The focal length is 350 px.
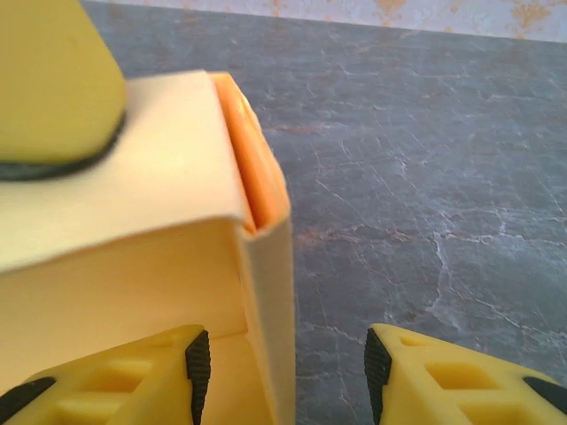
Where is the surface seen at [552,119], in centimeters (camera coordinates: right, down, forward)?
(18.7, -6.4, 24.2)

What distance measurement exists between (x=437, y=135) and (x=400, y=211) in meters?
0.082

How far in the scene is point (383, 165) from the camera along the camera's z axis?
208mm

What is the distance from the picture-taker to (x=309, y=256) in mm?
159

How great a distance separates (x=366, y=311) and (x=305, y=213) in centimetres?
6.0

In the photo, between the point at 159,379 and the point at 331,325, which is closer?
the point at 159,379

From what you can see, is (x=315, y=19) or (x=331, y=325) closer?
(x=331, y=325)

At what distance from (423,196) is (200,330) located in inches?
5.67

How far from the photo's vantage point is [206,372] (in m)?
0.090

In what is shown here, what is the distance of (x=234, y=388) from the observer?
0.114 meters

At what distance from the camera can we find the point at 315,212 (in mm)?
180

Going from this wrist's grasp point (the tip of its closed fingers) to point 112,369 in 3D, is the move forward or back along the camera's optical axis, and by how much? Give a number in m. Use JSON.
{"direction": "back", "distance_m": 0.024}

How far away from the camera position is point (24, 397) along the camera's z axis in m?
0.058

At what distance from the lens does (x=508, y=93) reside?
0.272 metres

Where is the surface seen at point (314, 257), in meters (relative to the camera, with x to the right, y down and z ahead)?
(0.013, 0.022, 0.159)

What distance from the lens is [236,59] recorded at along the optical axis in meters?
0.337

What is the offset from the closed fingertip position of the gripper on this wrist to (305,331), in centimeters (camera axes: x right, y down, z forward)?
(0.7, 1.2, 3.9)

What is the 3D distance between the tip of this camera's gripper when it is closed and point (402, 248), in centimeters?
8.8

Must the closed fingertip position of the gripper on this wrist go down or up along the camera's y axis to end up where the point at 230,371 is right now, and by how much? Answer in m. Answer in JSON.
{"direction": "down", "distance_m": 0.020}

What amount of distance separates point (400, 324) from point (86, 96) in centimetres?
12.7

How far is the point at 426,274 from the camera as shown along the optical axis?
5.90 inches

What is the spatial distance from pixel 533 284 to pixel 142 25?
0.485 meters

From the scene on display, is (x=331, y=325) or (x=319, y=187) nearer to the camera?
(x=331, y=325)

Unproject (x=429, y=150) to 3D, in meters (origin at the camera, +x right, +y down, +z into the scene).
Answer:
(0.090, -0.038, 0.218)

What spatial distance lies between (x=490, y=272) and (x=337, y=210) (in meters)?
0.074

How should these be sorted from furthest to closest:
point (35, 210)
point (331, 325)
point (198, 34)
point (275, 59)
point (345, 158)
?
1. point (198, 34)
2. point (275, 59)
3. point (345, 158)
4. point (331, 325)
5. point (35, 210)

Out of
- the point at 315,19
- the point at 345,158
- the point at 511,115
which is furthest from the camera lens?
the point at 315,19
